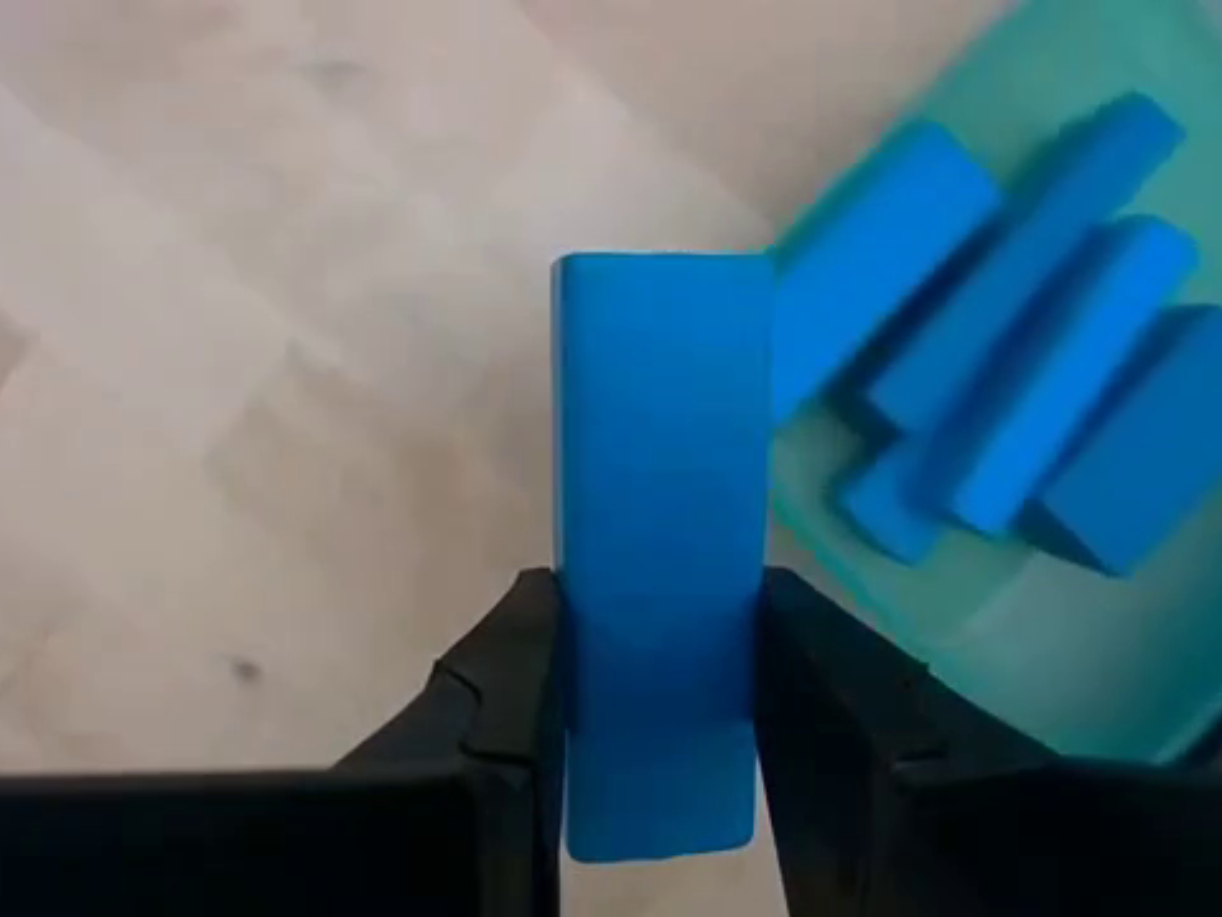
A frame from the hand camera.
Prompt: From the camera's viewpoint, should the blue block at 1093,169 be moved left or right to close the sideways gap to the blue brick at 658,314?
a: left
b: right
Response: a: left

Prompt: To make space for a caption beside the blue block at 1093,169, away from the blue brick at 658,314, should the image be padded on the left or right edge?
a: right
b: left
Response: a: right

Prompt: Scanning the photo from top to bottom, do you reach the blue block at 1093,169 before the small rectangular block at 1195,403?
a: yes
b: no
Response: a: yes

